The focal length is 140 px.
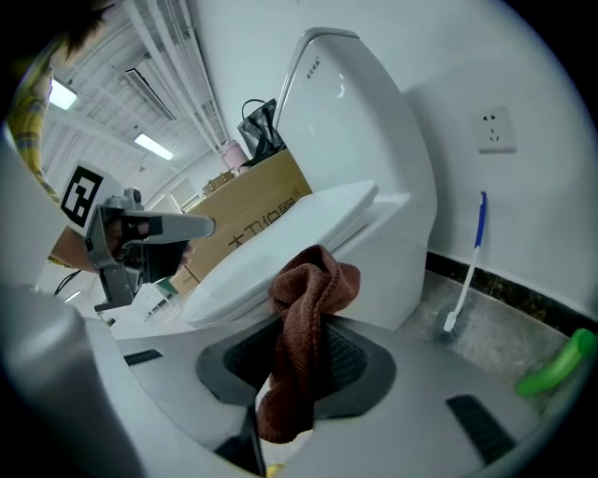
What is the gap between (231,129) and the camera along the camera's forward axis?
2.009m

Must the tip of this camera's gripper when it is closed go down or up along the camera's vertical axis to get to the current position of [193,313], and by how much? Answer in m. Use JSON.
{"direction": "down", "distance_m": 0.058}

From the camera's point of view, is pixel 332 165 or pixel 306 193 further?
pixel 306 193

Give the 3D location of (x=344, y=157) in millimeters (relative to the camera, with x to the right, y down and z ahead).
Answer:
(90, -170, 249)

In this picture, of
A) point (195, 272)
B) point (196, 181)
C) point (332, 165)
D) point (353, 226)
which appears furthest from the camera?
point (196, 181)

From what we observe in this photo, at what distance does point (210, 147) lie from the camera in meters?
2.700

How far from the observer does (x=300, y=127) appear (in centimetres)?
29.4

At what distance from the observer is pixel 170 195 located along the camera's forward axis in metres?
2.988

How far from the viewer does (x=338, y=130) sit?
8.36 inches

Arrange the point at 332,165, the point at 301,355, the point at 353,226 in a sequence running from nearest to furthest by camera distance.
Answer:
the point at 301,355
the point at 353,226
the point at 332,165

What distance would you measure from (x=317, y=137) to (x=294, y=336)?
35.7 centimetres

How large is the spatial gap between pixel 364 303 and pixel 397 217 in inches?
5.82

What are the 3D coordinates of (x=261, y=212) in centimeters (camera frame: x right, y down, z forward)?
(-15.7, -12.5, 56.3)

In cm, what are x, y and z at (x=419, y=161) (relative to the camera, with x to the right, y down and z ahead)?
(20.6, -14.1, 17.9)

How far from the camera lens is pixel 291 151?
1.411 ft

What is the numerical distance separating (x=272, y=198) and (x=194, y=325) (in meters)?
0.508

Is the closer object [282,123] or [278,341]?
[278,341]

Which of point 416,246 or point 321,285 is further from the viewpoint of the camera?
point 416,246

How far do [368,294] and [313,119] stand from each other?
35.6cm

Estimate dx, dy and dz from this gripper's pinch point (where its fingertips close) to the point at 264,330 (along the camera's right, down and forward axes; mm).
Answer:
(-15, 4, -24)

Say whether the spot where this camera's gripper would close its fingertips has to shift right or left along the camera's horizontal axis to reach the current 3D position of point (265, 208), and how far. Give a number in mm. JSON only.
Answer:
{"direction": "left", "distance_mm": 131}

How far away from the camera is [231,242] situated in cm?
55.3

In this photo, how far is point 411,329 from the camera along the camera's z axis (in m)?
0.330

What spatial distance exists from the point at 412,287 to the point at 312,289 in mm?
336

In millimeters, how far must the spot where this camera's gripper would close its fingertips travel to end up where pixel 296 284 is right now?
21

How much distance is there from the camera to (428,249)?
397mm

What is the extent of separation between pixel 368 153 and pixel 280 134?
0.348 metres
